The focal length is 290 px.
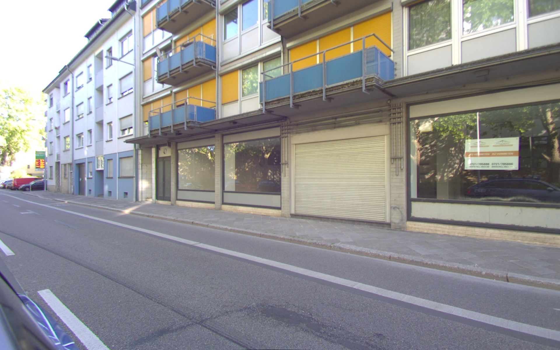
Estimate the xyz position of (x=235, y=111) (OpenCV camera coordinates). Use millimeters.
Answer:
(-1730, -2611, 12593)

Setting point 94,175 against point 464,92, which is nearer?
point 464,92

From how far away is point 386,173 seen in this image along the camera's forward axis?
8.22m

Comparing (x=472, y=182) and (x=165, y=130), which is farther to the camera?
(x=472, y=182)

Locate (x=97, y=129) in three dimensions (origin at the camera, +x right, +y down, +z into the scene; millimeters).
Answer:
(-15197, -3652, 24869)

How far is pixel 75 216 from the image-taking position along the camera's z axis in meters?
12.9

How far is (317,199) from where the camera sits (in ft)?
32.0

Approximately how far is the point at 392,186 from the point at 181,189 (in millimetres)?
11629

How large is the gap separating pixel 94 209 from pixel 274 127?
12396 millimetres

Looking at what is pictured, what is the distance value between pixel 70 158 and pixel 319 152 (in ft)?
97.7

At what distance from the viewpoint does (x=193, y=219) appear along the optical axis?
35.9 feet

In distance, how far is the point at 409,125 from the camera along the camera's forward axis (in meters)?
7.86

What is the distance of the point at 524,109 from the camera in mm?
6770

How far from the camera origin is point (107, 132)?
22.8 meters

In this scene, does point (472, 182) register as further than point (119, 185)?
No

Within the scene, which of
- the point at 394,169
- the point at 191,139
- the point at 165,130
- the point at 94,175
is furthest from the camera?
the point at 94,175

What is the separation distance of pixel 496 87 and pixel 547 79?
0.83 meters

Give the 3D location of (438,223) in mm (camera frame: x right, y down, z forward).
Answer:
(4088, 1211, 7319)

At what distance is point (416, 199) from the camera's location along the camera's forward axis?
7655mm

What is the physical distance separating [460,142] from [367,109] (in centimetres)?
706

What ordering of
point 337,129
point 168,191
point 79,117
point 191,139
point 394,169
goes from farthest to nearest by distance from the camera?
point 79,117, point 168,191, point 191,139, point 337,129, point 394,169

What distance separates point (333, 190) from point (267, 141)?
420 centimetres

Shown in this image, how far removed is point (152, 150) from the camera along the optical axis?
17.4 metres
